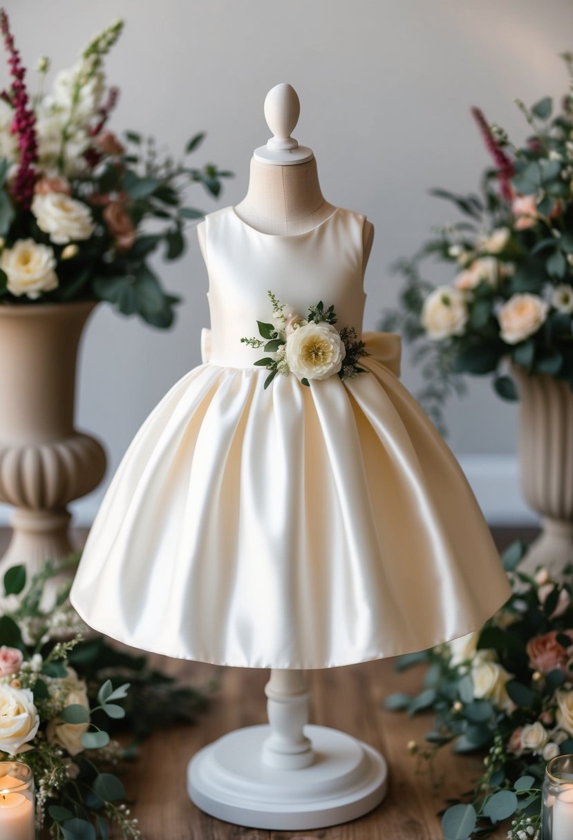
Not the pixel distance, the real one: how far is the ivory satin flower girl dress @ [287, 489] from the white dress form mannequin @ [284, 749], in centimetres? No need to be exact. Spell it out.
forty-four centimetres
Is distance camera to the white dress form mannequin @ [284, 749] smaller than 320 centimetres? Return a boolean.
true
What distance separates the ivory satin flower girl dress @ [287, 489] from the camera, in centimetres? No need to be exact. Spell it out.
one hundred seventy-one centimetres
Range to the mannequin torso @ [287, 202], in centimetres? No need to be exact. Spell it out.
one hundred eighty centimetres
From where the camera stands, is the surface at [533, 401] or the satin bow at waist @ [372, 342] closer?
the satin bow at waist @ [372, 342]
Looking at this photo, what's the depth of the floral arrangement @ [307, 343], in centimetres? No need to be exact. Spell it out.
one hundred seventy-four centimetres
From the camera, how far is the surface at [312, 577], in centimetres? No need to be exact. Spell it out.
one hundred seventy-one centimetres
